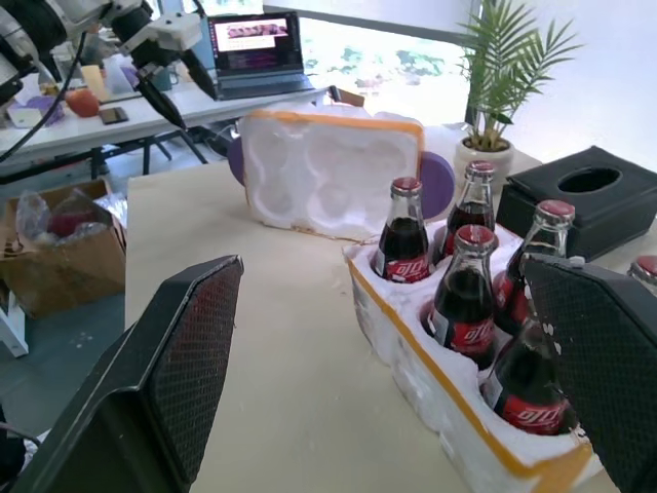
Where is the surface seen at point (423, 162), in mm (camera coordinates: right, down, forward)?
(132, -110, 532)

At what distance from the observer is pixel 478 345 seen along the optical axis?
303 mm

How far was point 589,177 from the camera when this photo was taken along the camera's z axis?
574mm

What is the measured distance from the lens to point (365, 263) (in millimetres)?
393

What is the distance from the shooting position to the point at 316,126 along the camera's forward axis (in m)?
0.532

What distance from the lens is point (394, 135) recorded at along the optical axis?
0.502 m

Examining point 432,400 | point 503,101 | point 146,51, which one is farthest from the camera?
point 503,101

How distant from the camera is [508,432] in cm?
24.4

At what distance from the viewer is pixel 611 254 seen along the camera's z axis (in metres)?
0.565

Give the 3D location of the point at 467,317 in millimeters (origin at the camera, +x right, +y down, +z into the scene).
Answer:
(105, 52, 294)

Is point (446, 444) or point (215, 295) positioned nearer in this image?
point (215, 295)

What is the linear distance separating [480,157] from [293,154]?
337 millimetres

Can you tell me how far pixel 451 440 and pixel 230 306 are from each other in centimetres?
28.0

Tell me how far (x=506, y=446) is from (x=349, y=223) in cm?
38.0

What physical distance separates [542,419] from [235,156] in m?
0.529

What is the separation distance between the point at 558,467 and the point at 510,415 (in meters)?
0.038

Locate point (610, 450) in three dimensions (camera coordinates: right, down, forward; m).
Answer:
(0.050, 0.036, 0.070)

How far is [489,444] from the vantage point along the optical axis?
25.1cm

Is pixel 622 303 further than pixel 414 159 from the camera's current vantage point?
No

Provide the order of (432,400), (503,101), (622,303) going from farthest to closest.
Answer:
(503,101) → (432,400) → (622,303)

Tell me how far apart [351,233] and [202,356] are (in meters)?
0.522

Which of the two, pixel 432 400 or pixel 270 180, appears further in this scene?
pixel 270 180

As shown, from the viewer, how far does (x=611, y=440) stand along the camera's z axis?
6.9 cm
